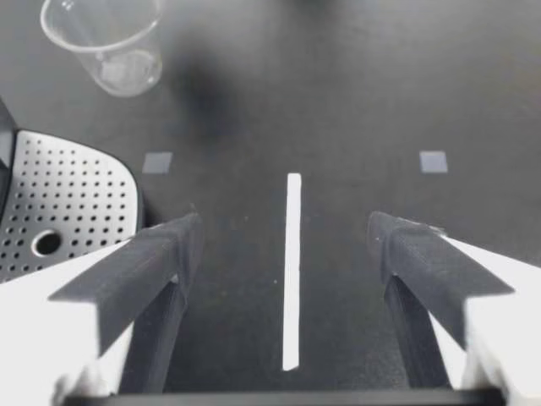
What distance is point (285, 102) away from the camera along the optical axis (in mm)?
450

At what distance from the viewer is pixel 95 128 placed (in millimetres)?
443

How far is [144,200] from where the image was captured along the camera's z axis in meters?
0.406

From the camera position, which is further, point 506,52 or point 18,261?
point 506,52

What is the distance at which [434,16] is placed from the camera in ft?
1.632

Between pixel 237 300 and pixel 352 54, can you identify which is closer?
pixel 237 300

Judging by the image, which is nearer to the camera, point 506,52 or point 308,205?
point 308,205

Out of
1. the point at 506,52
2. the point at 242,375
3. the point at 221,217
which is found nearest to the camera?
the point at 242,375

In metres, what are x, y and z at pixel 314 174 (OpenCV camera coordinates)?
(0.020, -0.020, 0.413)

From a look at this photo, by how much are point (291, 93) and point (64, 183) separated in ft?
0.634

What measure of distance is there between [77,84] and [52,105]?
0.029 m

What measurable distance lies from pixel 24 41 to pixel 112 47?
0.160 m

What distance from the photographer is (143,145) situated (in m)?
0.432

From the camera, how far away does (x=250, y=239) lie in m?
0.387

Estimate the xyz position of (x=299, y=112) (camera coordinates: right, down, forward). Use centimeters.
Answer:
(1.0, -7.2, 44.4)

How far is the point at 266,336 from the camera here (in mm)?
351

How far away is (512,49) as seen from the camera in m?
0.474

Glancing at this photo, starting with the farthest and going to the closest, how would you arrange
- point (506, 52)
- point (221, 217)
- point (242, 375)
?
1. point (506, 52)
2. point (221, 217)
3. point (242, 375)

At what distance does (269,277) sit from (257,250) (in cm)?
2.2

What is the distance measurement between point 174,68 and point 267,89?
0.086 m

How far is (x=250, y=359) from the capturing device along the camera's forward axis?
1.128ft

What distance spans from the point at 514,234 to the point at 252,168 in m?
0.198

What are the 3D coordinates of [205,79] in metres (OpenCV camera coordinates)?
(-0.070, -0.104, 0.466)
